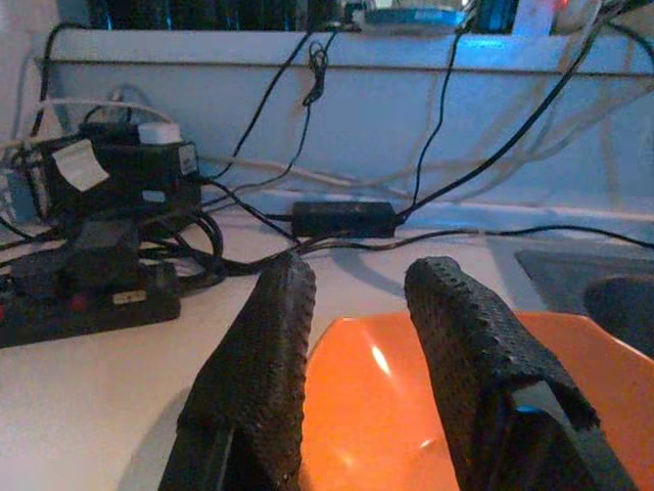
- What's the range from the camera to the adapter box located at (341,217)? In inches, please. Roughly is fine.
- I'd estimate 20 in.
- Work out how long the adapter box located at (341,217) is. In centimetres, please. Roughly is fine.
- Roughly 14 cm.
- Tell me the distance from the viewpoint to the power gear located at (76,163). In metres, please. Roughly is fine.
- It's about 0.45 m away.
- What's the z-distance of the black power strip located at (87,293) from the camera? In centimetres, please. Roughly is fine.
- The camera is 33 cm from the black power strip located at (87,293).
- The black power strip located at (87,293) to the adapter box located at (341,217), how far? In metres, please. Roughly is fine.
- 0.29 m
